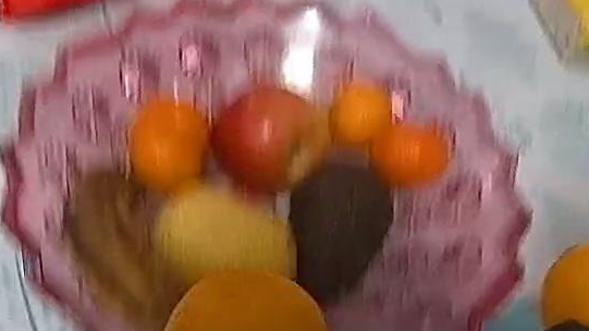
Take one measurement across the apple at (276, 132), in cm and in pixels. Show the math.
Real size ~ 6.3 cm
Endpoints: (226, 173), (313, 103)
Apparent size = sqrt((313 - 226)**2 + (173 - 103)**2) = 112 px
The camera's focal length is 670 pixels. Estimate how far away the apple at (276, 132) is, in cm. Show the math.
Depth = focal length * real size / apparent size = 670 * 6.3 / 112 = 37.7 cm
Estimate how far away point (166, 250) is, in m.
0.314
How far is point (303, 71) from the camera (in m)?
0.429
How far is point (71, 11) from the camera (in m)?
0.503
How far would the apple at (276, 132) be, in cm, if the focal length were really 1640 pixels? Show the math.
Depth = focal length * real size / apparent size = 1640 * 6.3 / 112 = 92.2 cm
